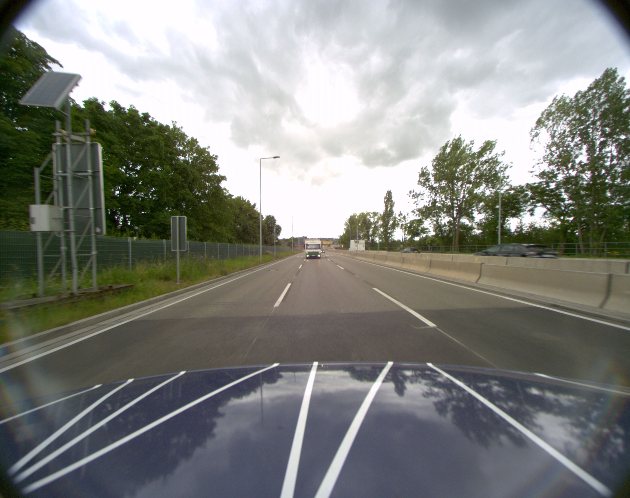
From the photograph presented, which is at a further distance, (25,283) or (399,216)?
(399,216)

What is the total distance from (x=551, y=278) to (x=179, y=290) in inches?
477

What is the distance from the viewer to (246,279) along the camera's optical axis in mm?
12497

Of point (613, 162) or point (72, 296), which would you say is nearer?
point (72, 296)

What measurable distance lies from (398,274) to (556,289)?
20.3ft

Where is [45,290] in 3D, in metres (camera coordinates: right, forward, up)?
(-6.92, 5.64, -0.99)

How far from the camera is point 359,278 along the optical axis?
1041cm

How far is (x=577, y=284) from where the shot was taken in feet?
17.0

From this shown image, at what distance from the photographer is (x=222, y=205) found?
93.1 feet

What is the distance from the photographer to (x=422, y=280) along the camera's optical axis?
9186 mm

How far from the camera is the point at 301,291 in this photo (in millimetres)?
8597

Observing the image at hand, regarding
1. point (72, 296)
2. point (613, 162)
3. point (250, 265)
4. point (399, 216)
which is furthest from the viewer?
point (399, 216)

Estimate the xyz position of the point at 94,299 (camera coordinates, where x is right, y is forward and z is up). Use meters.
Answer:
(-5.94, 5.93, -1.29)

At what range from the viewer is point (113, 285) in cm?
788

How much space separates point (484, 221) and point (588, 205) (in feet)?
65.8

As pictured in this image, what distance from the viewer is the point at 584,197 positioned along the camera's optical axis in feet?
69.3

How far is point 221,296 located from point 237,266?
9607 millimetres

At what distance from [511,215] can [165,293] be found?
132 feet

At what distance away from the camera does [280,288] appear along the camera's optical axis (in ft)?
30.7

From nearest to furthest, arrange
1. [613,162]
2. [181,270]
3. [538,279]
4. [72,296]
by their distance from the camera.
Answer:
[72,296] → [538,279] → [181,270] → [613,162]

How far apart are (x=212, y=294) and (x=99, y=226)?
3984 mm

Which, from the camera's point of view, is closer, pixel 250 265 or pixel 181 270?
pixel 181 270

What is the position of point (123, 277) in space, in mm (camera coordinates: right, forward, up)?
(-7032, 8052, -927)
